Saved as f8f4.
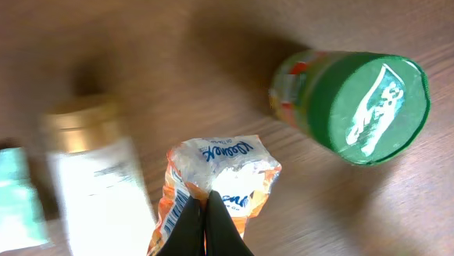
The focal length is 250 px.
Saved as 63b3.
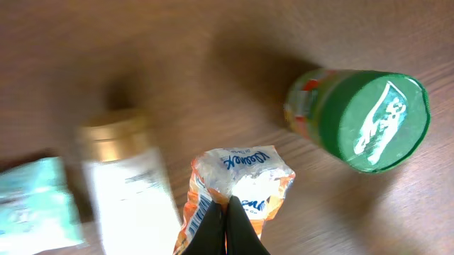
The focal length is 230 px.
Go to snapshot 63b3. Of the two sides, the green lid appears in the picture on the right.
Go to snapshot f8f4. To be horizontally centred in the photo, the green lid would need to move left.
